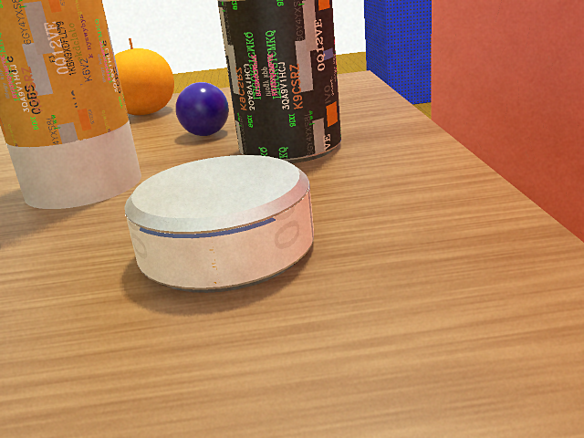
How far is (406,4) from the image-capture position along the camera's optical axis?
9.353 feet

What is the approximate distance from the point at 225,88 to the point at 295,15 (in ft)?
0.999

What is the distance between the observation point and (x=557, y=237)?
0.253m

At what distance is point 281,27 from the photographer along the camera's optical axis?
0.340 m

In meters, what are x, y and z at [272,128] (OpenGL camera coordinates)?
(-0.013, 0.059, -0.367)

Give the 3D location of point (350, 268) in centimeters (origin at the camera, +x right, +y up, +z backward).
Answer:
(2.6, -2.2, -24.7)

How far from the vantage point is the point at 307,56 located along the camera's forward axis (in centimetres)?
35.2

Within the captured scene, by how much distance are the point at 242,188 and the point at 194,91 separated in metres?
0.215

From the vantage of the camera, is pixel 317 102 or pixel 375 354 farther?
pixel 317 102

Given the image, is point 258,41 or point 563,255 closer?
point 563,255

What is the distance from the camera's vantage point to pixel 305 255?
0.262 m

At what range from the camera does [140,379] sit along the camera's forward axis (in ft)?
0.634

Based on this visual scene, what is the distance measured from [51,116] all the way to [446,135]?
26.0cm

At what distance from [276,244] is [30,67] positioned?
0.600 feet

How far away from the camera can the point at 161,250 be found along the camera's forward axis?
0.233 m

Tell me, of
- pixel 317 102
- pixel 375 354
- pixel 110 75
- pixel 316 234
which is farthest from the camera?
pixel 317 102

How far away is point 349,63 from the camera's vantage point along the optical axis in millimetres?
4395

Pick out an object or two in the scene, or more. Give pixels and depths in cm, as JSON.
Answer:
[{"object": "can", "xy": [221, 223], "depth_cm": 22.4}]
